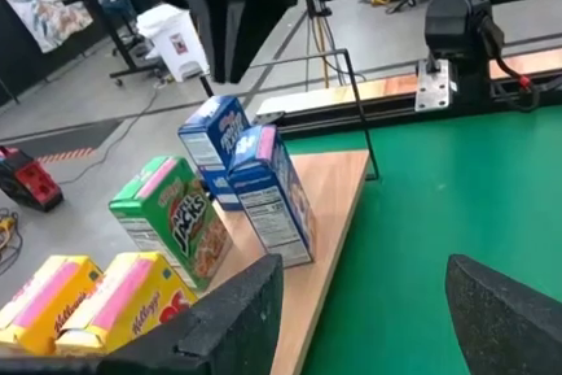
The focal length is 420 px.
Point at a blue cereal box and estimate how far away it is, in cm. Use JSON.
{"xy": [264, 181], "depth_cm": 35.4}
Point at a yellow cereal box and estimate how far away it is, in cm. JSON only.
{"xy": [22, 328], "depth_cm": 27.0}
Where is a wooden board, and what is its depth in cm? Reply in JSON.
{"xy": [330, 170], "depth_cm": 53.2}
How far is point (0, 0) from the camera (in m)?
4.524
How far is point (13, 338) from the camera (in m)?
0.265
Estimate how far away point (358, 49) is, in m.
3.340
